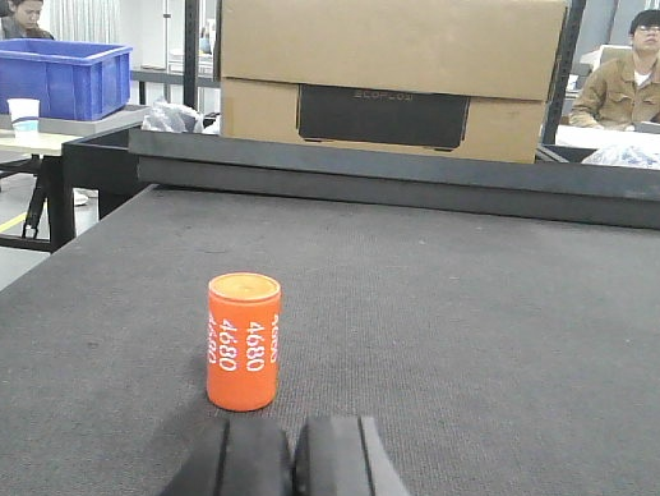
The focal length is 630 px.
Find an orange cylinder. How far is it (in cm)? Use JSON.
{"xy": [244, 341], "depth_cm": 37.7}
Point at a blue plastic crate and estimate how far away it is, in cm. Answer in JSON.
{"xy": [54, 77], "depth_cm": 136.5}
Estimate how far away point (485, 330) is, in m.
0.538
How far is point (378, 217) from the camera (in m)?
0.846
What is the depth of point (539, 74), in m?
0.853
